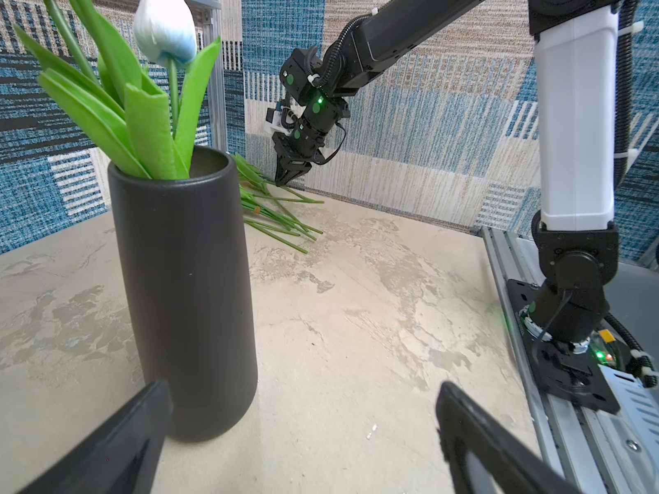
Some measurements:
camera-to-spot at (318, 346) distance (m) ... 0.332
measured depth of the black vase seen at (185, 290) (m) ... 0.156
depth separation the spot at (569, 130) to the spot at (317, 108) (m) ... 0.158
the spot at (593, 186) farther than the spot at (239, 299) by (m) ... 0.127
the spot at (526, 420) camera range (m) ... 0.305
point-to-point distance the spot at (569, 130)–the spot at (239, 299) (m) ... 0.356
